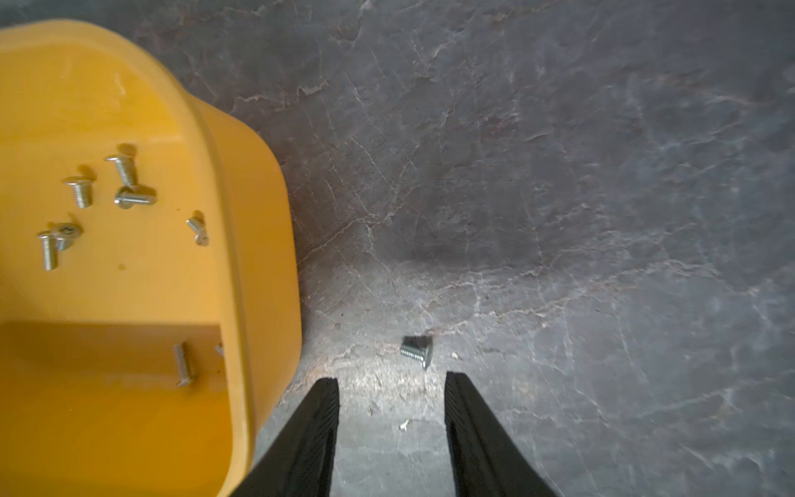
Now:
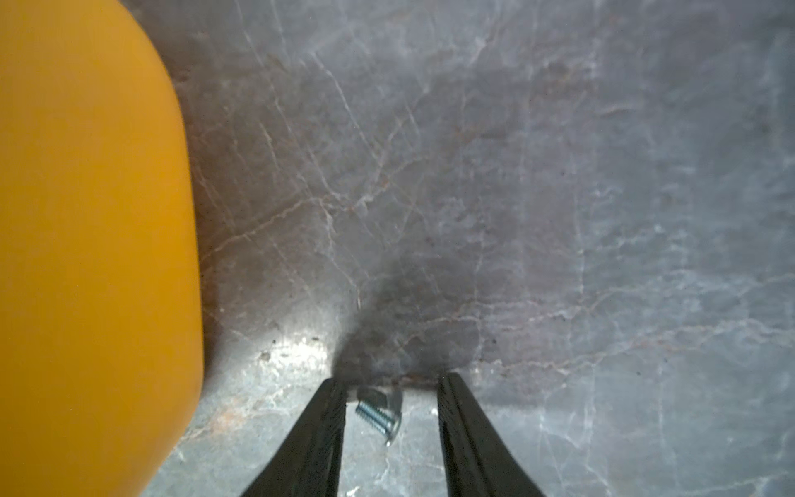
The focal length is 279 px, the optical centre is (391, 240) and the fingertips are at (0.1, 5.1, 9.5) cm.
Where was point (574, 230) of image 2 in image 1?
[526, 214]
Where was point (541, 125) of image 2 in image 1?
[491, 153]
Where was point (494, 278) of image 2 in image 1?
[479, 253]
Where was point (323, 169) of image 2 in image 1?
[363, 200]
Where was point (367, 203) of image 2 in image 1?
[391, 217]
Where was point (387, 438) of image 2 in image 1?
[424, 374]
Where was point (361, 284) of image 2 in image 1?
[393, 269]
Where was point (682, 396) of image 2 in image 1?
[637, 325]
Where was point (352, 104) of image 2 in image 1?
[376, 160]
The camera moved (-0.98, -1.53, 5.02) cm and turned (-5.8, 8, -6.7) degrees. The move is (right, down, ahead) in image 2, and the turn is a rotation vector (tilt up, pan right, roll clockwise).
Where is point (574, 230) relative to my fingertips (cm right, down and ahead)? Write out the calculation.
Same point in image 1: (526, 214)
Lens distortion: small
Without the rotation = (526, 214) rotated by (5.8, -8, 6.7) degrees = (486, 201)
Parallax in x = 486 - 574 = -88 px
Pixels from centre = 486 - 391 = 95 px
Depth = (focal length * move right - pixels from centre * move ahead) / parallax = (279 * (-0.98) - 95 * 5.02) / (-88) = (-273.42 - 476.9) / (-88) = -750.32 / (-88) = 8.5 cm
Right of the camera = (x - centre x) * depth / focal length = (574 - 391) * 8.5 / 279 = 5.6 cm
Down from the camera = (y - centre y) * depth / focal length = (230 - 240) * 8.5 / 279 = -0.3 cm
From the fingertips = (right, down, depth) - fingertips = (5.6, -0.3, 8.5) - (0.1, 5.1, 9.5) = (5.5, -5.4, -1.0) cm
Would closing now pinch that exact spot? no
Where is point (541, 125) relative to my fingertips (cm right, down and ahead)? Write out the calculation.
Same point in image 1: (491, 153)
Lens distortion: small
Without the rotation = (491, 153) rotated by (5.8, -8, 6.7) degrees = (462, 135)
Parallax in x = 462 - 541 = -79 px
Pixels from centre = 462 - 391 = 71 px
Depth = (focal length * move right - pixels from centre * move ahead) / parallax = (279 * (-0.98) - 71 * 5.02) / (-79) = (-273.42 - 356.42) / (-79) = -629.84 / (-79) = 8.0 cm
Right of the camera: about 4.3 cm
Down from the camera: about -3.1 cm
From the fingertips = (right, down, depth) - fingertips = (4.3, -3.1, 8.0) - (0.1, 5.1, 9.5) = (4.2, -8.2, -1.5) cm
Would closing now pinch that exact spot? no
